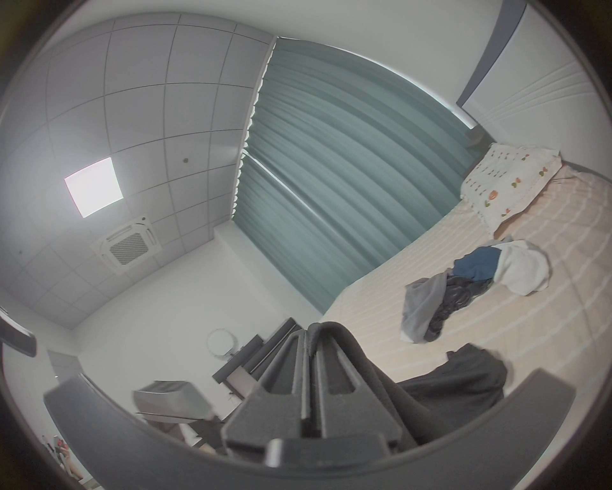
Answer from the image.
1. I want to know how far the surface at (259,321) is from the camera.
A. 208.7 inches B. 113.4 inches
B. 113.4 inches
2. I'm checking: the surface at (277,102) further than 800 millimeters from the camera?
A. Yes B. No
A. Yes
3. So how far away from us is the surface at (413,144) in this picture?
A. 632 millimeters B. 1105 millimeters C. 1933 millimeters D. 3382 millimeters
B. 1105 millimeters
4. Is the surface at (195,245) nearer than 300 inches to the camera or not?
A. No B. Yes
B. Yes
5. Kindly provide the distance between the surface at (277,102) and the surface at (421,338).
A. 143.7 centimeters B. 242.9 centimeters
B. 242.9 centimeters
